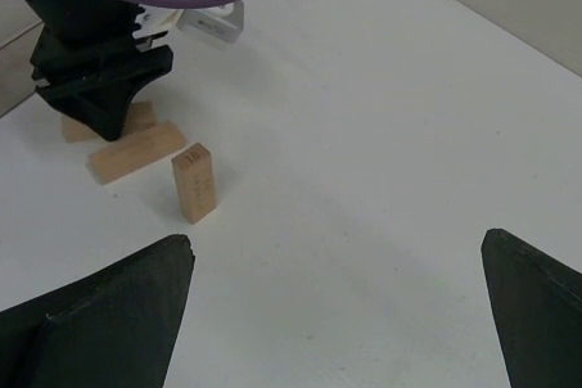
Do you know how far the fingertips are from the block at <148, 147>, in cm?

33.1

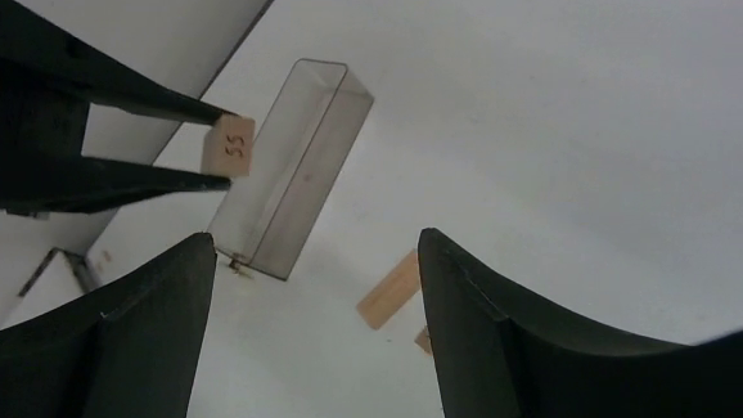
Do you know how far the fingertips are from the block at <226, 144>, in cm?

8.5

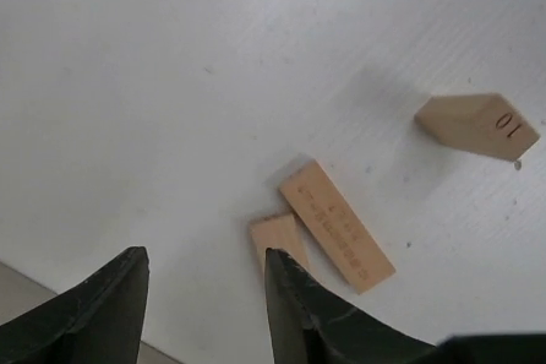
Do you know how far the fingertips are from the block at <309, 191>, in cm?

11.9

